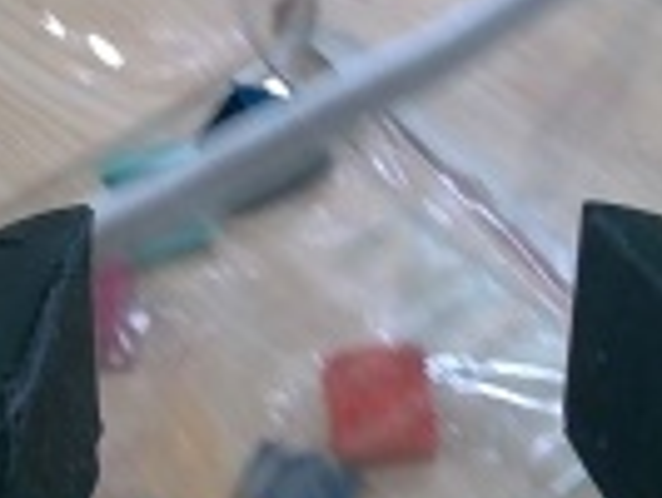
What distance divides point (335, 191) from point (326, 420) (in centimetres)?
8.7

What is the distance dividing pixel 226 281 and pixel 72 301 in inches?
10.94

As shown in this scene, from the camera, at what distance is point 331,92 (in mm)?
145

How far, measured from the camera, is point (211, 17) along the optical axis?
43.2cm

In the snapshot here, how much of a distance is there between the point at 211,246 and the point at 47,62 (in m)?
0.113

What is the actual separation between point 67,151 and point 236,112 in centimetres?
7.3

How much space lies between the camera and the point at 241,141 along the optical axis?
140mm

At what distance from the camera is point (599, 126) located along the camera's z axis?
398 millimetres

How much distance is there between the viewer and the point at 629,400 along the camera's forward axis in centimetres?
9.6

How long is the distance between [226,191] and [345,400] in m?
0.190

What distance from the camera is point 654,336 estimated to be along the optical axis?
0.091 m

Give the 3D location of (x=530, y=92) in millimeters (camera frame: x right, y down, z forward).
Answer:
(73, -59, 407)

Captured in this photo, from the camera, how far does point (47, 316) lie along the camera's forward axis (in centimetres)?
8.3

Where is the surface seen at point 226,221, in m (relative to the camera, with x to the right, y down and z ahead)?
(-0.038, -0.010, 0.380)

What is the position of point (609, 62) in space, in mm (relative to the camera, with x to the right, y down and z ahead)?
(104, -71, 414)

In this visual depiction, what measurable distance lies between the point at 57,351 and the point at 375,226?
297mm

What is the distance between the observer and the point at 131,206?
12.7 cm

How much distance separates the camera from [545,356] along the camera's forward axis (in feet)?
1.153
